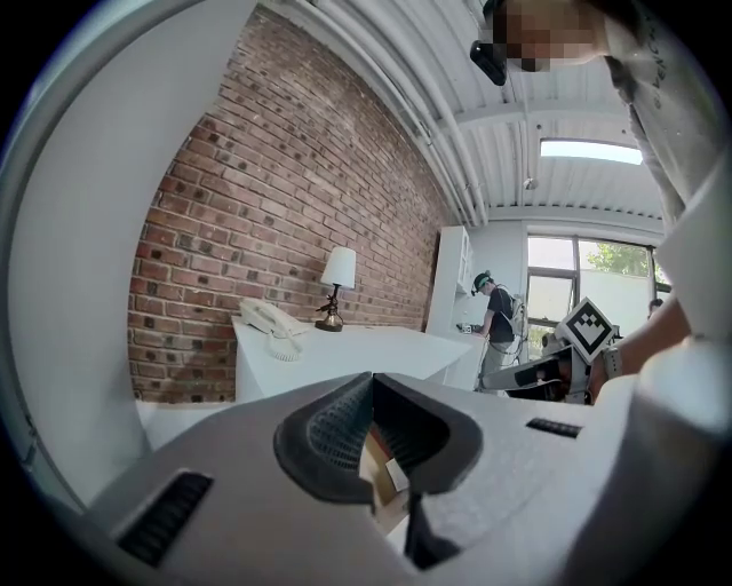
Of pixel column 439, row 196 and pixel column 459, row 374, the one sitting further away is pixel column 439, row 196.
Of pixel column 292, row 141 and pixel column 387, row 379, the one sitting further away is pixel column 292, row 141.
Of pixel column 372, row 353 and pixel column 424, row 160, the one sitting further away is pixel column 424, row 160.
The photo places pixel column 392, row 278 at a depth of 131 centimeters.
